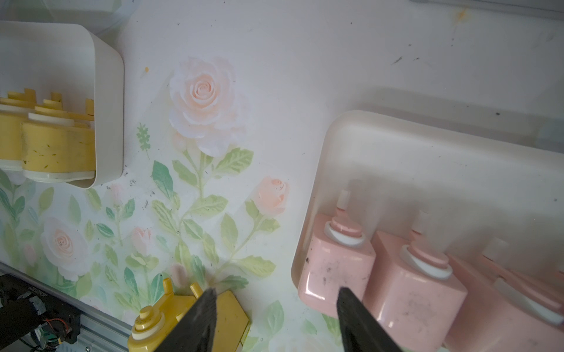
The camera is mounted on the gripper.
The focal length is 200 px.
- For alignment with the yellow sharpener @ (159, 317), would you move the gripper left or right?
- Left!
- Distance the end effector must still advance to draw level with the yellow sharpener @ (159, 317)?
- About 3.5 in, forward only.
